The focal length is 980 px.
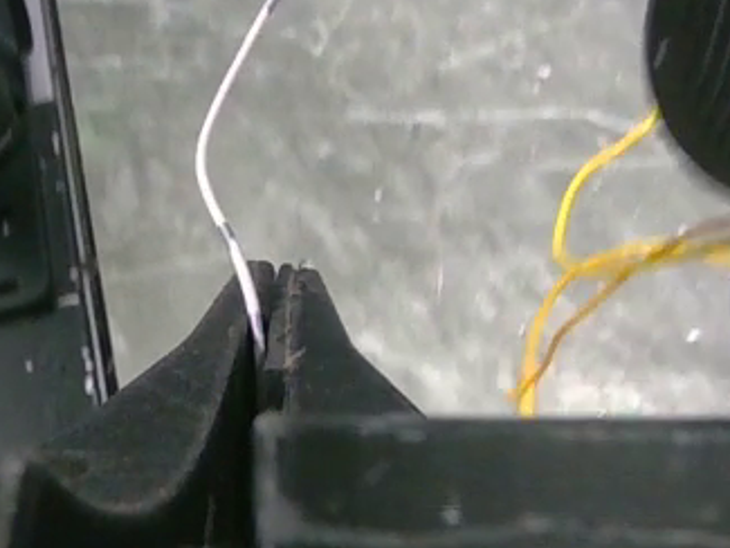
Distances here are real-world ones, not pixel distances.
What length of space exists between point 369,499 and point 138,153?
0.411 metres

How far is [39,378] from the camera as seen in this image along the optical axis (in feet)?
1.190

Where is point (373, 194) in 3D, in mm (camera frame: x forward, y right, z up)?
(407, 3, 34)

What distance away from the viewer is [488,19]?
1.521ft

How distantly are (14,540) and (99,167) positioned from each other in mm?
407

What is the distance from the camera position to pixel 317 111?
0.435 m

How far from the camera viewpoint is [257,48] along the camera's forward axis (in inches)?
18.14

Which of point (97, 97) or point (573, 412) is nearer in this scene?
point (573, 412)

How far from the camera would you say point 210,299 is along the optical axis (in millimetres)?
382

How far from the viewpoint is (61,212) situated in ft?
1.334

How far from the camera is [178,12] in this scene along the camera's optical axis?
18.80 inches

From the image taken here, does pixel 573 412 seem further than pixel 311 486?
Yes

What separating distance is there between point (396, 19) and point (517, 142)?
0.096 m

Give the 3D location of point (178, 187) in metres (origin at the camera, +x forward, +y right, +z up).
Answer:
(0.414, -0.080, 0.037)

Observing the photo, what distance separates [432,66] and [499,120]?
0.045 meters

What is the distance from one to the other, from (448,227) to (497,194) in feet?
0.087

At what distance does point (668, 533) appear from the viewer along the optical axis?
3.3 cm

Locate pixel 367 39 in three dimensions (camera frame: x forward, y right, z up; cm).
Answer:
(45.9, 0.1, 11.3)

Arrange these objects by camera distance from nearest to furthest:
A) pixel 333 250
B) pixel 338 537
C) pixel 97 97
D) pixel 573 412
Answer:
pixel 338 537
pixel 573 412
pixel 333 250
pixel 97 97

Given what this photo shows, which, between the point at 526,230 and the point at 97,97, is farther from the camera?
the point at 97,97

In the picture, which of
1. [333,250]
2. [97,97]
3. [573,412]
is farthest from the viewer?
[97,97]

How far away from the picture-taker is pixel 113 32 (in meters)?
0.471

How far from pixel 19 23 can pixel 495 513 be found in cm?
45.4
